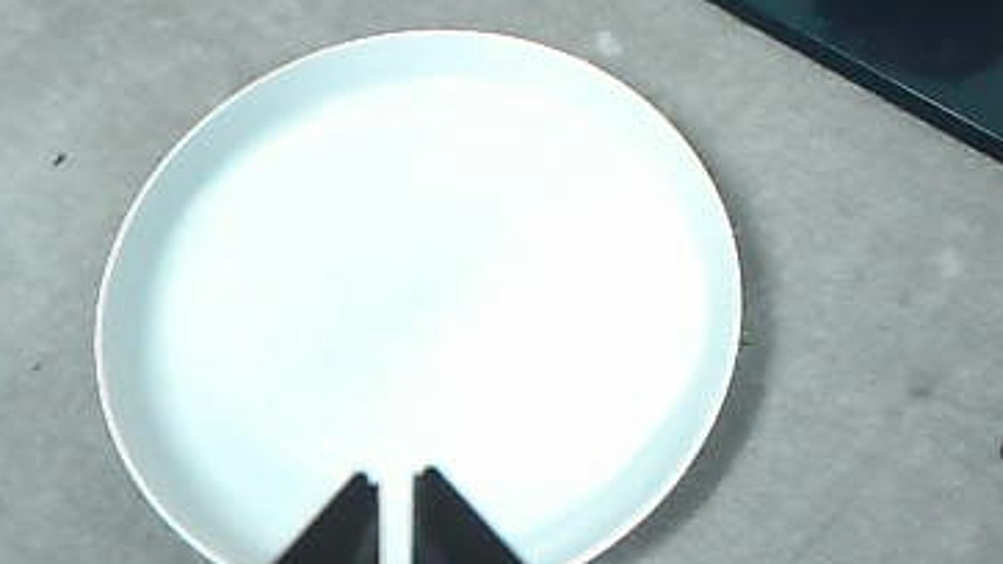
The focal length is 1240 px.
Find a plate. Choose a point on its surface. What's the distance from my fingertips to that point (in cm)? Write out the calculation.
Where the fingertips would meet: at (399, 511), depth ≈ 12.3 cm
Plate: at (437, 250), depth ≈ 37.8 cm
Forward = object depth - fingertip depth = 37.8 - 12.3 = 25.5 cm
Right of the fingertips ≈ 1.4 cm
Down from the fingertips ≈ -1.8 cm
Distance = sqrt(forward^2 + right^2 + down^2) = sqrt(25.5^2 + 1.4^2 + (-1.8)^2) = 25.6 cm
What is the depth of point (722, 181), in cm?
37.8
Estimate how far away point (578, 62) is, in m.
0.385
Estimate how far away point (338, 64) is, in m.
0.405
